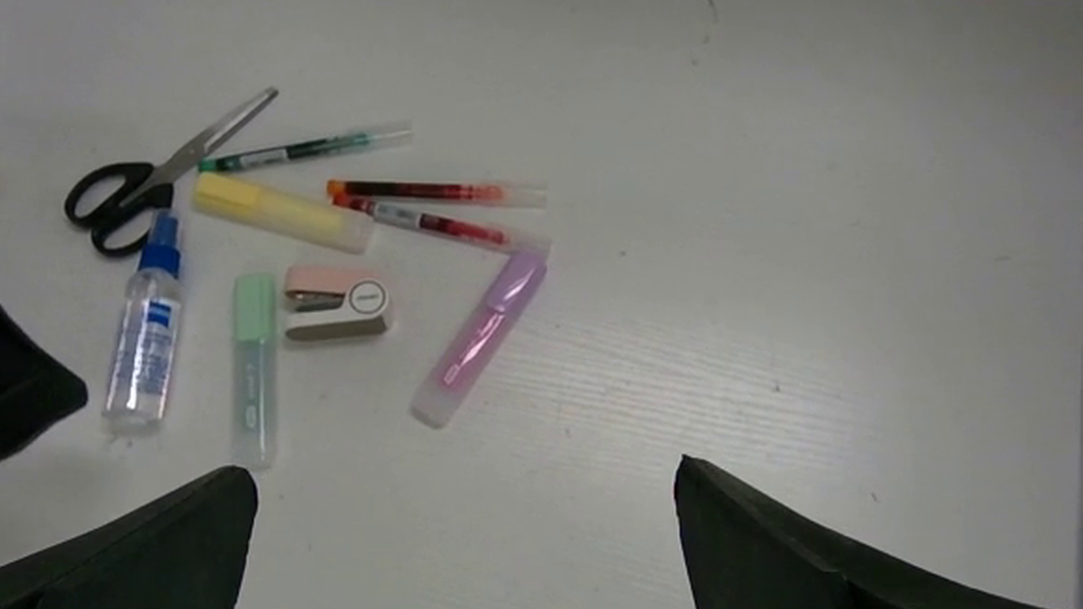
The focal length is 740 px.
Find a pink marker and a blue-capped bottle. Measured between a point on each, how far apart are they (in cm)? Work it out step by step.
Pink marker: pixel (445, 387), depth ≈ 44.0 cm
Blue-capped bottle: pixel (139, 380), depth ≈ 42.9 cm
Gap in the image plane ≈ 17.9 cm
Depth gap = 44.0 - 42.9 = 1.1 cm
Total distance = √(gap in the image plane² + depth gap²) = √(17.9² + 1.1²) = 17.9 cm
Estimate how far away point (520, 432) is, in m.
0.43
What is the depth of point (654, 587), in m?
0.41
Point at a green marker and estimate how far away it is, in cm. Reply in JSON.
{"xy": [393, 135], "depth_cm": 48.7}
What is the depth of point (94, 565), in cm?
9.2
